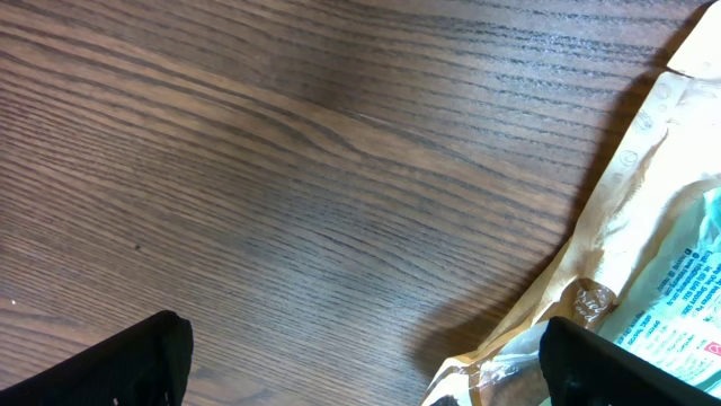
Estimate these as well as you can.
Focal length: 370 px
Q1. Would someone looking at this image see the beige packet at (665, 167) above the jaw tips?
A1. yes

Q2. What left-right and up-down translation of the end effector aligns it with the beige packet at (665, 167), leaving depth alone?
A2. right: 11 cm / up: 3 cm

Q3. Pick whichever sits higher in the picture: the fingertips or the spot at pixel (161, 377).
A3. the fingertips

